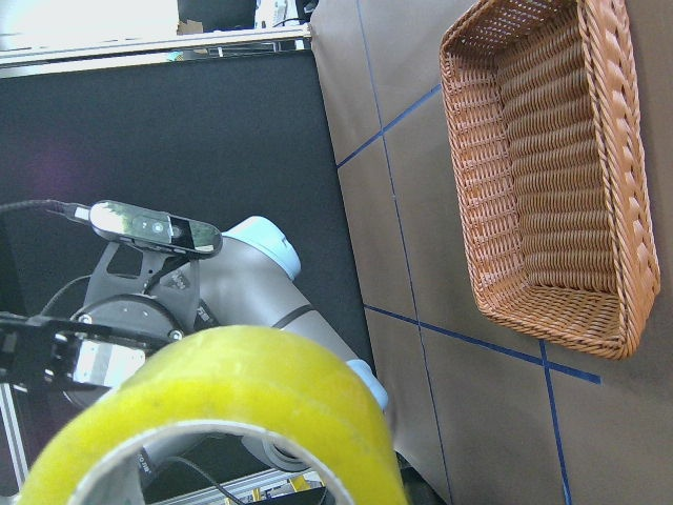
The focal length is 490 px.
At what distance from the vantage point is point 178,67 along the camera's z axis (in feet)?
4.281

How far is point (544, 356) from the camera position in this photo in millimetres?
613

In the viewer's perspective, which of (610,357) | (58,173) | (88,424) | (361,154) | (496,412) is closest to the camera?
(88,424)

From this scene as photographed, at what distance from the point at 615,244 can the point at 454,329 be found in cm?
48.3

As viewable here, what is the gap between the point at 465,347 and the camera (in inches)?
32.26

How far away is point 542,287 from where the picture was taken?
575 mm

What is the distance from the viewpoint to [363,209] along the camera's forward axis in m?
1.221

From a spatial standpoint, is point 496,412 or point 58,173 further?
point 58,173

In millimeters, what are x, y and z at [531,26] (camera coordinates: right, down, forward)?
(198, -229, 496)

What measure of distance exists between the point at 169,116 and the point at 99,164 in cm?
22.2

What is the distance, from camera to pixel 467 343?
807 millimetres

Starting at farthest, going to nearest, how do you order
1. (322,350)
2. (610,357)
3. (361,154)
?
1. (361,154)
2. (610,357)
3. (322,350)

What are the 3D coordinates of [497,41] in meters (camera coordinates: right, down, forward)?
(0.177, -0.231, 0.537)

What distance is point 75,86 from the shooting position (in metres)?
1.252

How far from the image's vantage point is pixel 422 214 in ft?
2.903

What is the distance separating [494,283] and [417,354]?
0.473 m

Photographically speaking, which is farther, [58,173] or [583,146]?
[58,173]

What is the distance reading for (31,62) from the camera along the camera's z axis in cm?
120.9

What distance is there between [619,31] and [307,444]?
0.434 meters

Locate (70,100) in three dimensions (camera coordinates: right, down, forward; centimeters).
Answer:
(-68.8, -38.8, 125.1)

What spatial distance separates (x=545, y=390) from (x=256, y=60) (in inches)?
44.40
